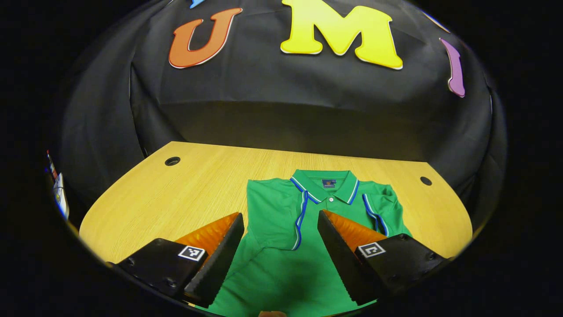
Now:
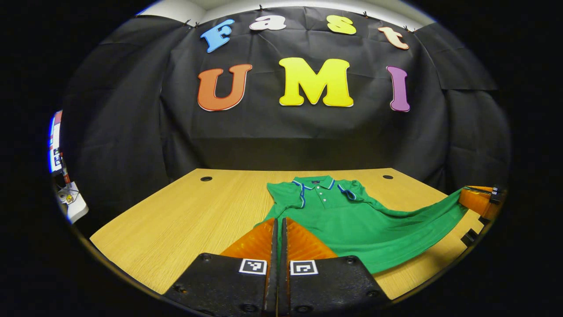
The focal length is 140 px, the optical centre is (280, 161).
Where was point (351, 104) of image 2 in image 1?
[399, 66]
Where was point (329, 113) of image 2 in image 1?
[365, 73]
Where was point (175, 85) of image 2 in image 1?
[148, 51]
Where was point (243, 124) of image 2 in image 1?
[220, 82]
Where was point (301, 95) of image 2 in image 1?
[317, 40]
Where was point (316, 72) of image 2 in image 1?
[342, 15]
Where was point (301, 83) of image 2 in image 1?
[317, 25]
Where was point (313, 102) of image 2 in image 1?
[338, 52]
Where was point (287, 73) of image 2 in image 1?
[295, 12]
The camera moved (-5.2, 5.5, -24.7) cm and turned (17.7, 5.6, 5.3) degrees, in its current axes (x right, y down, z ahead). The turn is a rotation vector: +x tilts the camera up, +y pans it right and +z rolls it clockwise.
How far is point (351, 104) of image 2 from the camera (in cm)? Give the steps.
In image 1: (399, 66)
Lens distortion: too large to triangulate
Estimated depth ≈ 55.9 cm
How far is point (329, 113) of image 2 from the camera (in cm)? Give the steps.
In image 1: (365, 73)
Lens distortion: too large to triangulate
Estimated depth ≈ 57.5 cm
